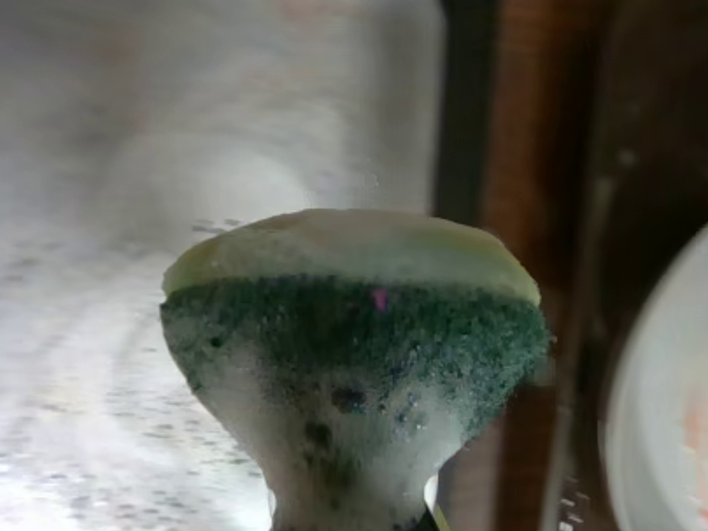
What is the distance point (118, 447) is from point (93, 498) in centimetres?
2.1

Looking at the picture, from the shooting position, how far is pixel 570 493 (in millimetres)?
206

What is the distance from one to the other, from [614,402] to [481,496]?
0.060 m

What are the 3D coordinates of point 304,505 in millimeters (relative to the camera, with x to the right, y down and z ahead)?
(-7, 32, 74)

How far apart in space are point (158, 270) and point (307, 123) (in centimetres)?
7.1

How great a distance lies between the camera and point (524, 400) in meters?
0.204

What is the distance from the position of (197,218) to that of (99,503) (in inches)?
4.23

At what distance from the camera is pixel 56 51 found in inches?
7.38

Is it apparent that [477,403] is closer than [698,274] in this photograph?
Yes

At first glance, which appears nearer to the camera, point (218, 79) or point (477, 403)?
point (477, 403)

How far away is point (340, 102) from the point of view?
0.629ft

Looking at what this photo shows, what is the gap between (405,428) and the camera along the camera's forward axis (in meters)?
0.075

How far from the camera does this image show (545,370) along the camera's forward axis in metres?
0.202

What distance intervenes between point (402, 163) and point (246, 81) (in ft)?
0.191

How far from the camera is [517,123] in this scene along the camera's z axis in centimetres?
19.6

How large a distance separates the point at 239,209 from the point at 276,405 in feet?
0.412

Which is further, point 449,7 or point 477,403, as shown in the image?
point 449,7

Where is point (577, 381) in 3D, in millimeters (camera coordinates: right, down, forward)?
(81, 42, 203)

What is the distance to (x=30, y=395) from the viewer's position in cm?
19.6

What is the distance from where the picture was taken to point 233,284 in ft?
0.257

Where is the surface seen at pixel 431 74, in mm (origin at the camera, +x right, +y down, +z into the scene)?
(26, -64, 192)
